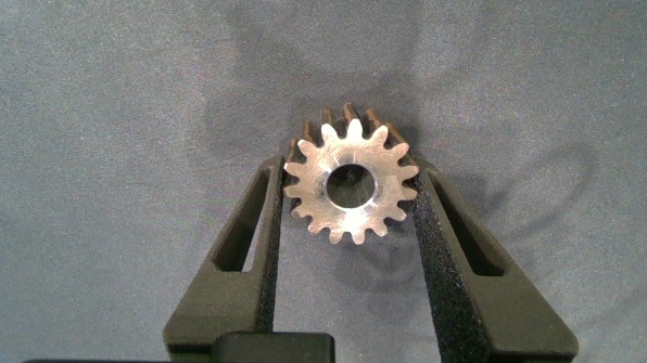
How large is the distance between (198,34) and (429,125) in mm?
88

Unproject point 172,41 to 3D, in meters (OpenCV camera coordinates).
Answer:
(-0.051, -0.048, 0.117)

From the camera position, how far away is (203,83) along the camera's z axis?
12.3 cm

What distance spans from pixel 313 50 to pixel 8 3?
3.95 inches

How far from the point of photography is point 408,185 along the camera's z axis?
0.11 m

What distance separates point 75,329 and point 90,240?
53 millimetres

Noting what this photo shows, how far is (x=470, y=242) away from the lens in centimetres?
9.0

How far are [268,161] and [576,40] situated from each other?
11.5 centimetres

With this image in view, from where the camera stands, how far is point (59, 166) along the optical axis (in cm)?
13.3

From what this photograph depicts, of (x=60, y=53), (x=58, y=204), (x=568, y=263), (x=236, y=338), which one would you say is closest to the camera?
(x=236, y=338)

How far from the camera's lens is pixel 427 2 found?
0.12m

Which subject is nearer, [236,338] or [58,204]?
[236,338]

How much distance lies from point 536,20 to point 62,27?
159 millimetres

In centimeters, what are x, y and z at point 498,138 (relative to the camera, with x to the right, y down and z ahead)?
(6.6, -1.7, 13.4)

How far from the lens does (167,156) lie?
0.13m

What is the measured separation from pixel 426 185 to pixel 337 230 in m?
0.03

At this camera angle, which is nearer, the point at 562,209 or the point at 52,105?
the point at 52,105

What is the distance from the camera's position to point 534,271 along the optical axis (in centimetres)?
16.0

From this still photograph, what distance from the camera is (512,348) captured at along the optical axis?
0.06 metres

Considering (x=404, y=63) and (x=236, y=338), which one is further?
(x=404, y=63)

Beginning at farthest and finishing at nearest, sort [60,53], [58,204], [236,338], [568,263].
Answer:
[568,263], [58,204], [60,53], [236,338]

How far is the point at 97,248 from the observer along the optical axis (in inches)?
5.78

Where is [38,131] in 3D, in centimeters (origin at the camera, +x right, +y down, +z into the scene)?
(-10.6, -1.9, 12.7)
